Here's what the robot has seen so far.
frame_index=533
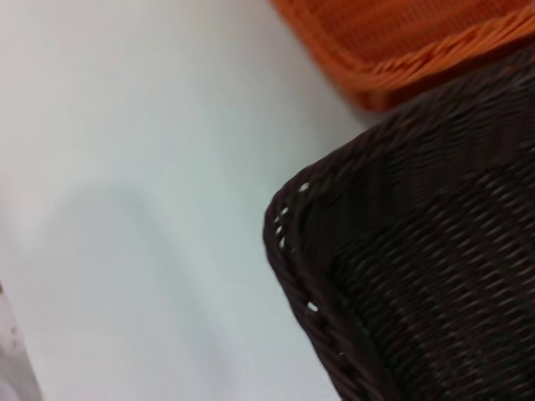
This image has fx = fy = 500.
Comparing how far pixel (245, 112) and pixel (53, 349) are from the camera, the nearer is pixel (53, 349).
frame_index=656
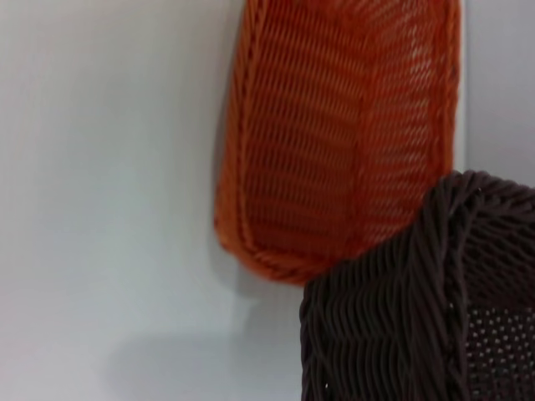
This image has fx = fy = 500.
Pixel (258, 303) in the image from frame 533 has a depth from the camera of 0.321 m.
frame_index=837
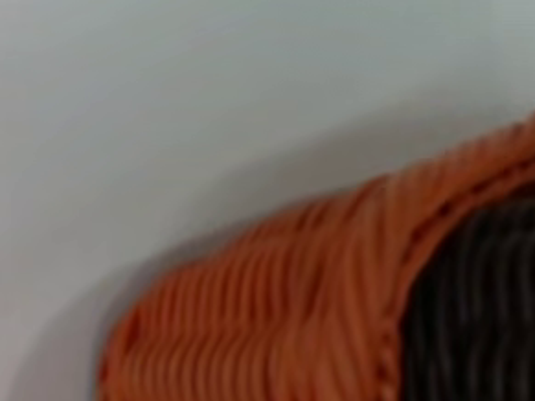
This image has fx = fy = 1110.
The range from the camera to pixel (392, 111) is 0.335 m.
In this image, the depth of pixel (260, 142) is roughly 0.293 m.
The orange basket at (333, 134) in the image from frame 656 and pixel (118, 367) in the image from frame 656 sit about 0.263 m from each other.
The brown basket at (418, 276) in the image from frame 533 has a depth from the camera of 0.314 m.
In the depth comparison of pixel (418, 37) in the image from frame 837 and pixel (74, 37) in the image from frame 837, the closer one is pixel (74, 37) in the image from frame 837.
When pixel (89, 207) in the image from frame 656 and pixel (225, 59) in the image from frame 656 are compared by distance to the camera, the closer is pixel (89, 207) in the image from frame 656.
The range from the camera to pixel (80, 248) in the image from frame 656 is 0.340 m.
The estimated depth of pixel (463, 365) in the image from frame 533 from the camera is 0.298 m.
